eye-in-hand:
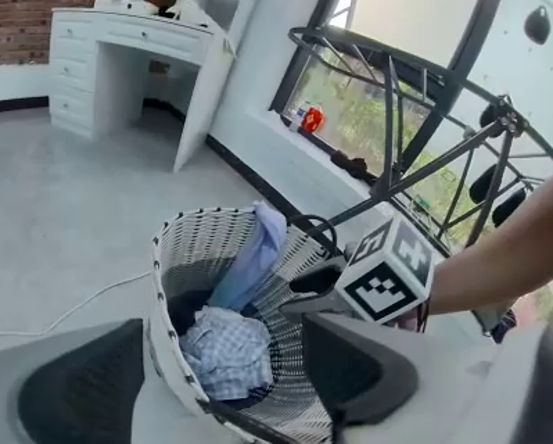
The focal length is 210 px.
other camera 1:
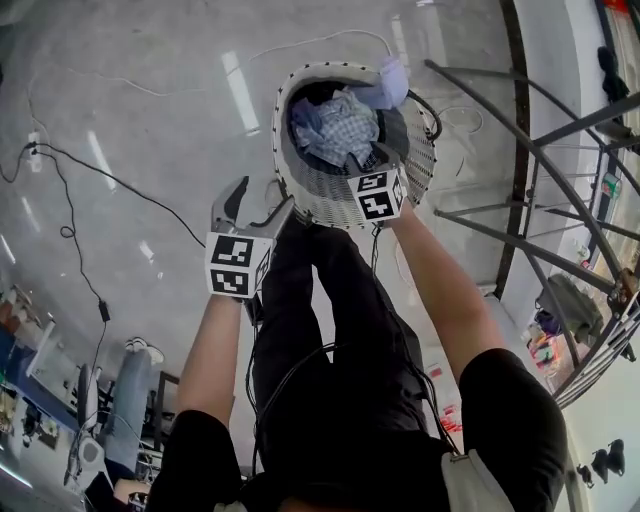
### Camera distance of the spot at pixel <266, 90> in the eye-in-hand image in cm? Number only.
128.8

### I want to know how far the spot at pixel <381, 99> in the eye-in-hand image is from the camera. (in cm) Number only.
117.4

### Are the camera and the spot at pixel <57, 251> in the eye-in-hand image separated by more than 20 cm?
Yes.

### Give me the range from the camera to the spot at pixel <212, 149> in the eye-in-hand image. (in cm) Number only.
150.3

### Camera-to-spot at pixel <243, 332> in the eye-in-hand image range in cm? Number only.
52.4

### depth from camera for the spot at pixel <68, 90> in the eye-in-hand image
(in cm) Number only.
68.7

